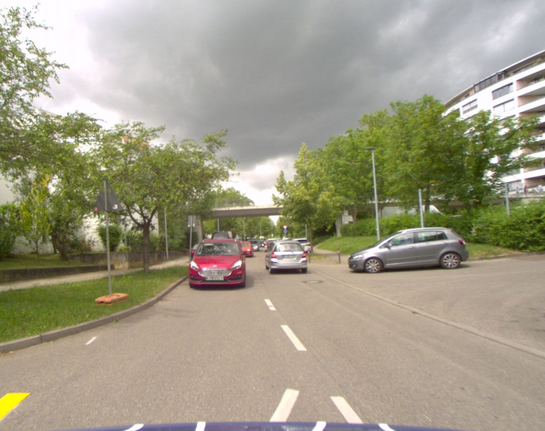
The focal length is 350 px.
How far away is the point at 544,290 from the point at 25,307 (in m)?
13.1

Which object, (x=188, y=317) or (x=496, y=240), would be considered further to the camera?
(x=496, y=240)

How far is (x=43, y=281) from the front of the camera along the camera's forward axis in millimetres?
14008

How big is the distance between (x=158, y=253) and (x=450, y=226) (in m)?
19.2

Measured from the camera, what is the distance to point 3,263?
600 inches

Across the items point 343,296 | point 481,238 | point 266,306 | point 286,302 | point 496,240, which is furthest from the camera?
point 481,238

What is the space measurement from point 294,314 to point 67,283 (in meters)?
10.2

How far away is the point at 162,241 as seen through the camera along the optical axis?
27.4 metres

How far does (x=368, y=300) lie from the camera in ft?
32.4

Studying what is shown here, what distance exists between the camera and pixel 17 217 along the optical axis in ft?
57.8

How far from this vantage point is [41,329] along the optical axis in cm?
559

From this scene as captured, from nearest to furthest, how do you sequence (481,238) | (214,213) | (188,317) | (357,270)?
(188,317) < (357,270) < (481,238) < (214,213)

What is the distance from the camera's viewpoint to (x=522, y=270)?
14.3m

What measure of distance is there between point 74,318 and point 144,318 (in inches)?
56.9

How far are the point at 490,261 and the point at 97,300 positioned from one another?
1555 centimetres

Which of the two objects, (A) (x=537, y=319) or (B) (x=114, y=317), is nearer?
(B) (x=114, y=317)

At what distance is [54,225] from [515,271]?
22.0 metres

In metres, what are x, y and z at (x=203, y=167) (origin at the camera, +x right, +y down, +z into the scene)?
(-2.77, -1.86, 13.62)

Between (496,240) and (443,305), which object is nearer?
(443,305)

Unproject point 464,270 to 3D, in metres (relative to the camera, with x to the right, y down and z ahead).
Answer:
(7.05, 2.16, 15.23)

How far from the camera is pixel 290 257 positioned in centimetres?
1514

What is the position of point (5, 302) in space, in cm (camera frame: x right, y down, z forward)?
(-747, 239, 851)

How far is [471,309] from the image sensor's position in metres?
8.50
